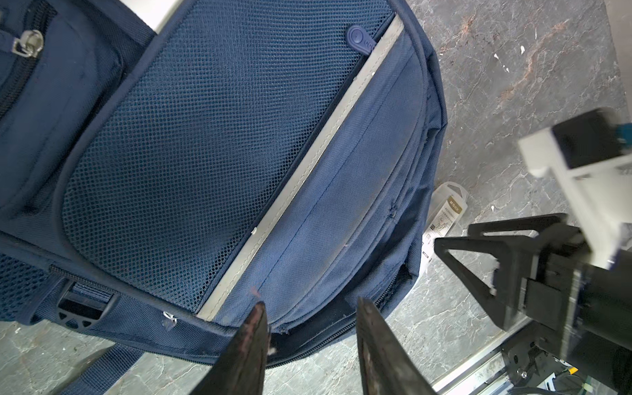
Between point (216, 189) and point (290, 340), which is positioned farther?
point (290, 340)

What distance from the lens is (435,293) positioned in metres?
0.290

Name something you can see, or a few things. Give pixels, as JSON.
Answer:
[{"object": "mesh panel", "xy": [199, 133]}]

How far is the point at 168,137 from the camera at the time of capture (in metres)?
0.133

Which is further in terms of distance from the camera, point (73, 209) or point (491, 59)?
point (491, 59)

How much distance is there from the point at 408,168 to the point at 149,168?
17.6cm

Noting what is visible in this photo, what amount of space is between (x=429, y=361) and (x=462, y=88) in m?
0.322

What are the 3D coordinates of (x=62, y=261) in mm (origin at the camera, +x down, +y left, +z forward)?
(37, 159, 143)

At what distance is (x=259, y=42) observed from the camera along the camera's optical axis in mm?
140

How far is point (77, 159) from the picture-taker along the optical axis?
0.121 m

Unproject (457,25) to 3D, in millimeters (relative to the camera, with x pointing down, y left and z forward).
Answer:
(-204, -178, 283)

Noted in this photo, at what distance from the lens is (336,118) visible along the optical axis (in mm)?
154

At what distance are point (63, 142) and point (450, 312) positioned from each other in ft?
1.277

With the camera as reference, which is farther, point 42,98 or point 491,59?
point 491,59

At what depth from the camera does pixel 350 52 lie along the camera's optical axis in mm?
157

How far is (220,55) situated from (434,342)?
357 millimetres

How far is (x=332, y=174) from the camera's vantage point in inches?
6.22

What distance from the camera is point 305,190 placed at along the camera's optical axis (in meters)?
0.153
